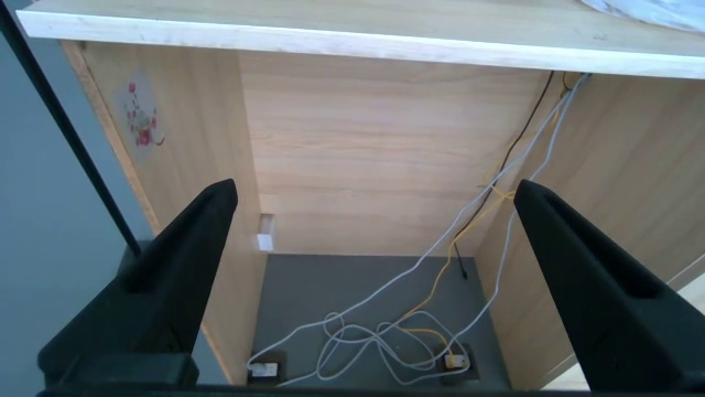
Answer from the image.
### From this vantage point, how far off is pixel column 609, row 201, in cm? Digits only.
74.0

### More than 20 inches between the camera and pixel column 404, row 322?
Yes.

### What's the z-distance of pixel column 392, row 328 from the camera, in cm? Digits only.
113.4

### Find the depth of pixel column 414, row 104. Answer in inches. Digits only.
34.4

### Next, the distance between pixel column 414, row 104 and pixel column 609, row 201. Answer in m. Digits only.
0.443

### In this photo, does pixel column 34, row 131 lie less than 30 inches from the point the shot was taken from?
No.

